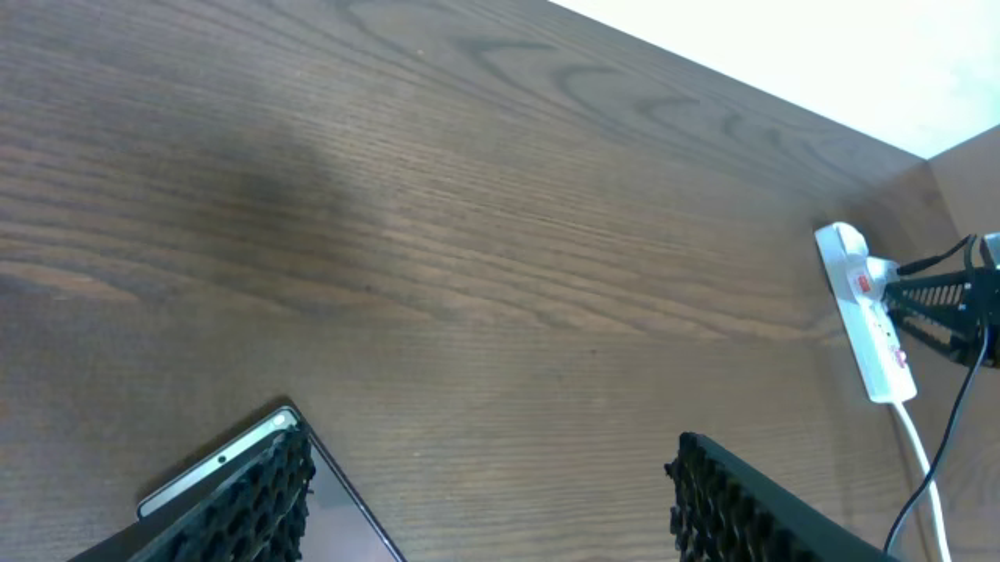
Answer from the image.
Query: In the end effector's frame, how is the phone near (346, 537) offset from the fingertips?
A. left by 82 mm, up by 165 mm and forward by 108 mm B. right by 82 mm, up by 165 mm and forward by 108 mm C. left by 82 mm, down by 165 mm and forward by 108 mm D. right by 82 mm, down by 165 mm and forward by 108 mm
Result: C
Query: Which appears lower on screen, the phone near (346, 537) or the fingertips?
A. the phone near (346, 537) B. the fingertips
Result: A
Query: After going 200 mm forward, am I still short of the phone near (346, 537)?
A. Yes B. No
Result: B
